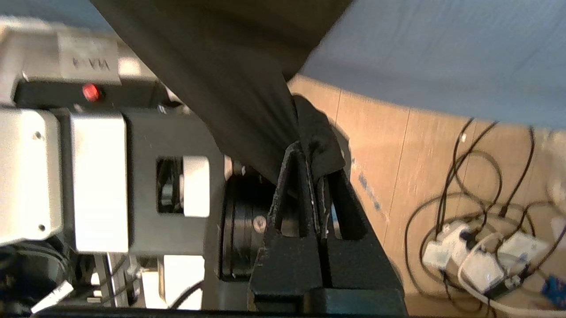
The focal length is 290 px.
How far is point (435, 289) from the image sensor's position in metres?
0.912

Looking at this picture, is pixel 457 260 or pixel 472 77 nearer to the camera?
pixel 472 77

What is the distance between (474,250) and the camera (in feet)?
2.698

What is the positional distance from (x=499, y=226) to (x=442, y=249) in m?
0.194

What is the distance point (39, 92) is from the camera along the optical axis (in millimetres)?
505

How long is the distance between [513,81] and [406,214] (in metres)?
0.607

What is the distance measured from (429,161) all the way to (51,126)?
844mm

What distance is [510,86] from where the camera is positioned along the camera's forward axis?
12.73 inches

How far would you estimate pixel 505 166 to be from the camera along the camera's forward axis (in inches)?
32.39

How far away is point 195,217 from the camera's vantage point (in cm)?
29.8

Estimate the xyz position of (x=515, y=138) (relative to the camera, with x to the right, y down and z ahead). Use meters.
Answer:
(0.662, -0.062, 0.807)

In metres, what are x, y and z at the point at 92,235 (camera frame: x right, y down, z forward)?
(-0.193, 0.076, 0.284)

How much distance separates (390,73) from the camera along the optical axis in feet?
1.058

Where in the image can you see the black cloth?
(248,88)

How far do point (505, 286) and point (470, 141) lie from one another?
0.472m

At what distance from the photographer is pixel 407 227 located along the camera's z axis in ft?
2.830

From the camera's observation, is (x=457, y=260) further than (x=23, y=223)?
Yes
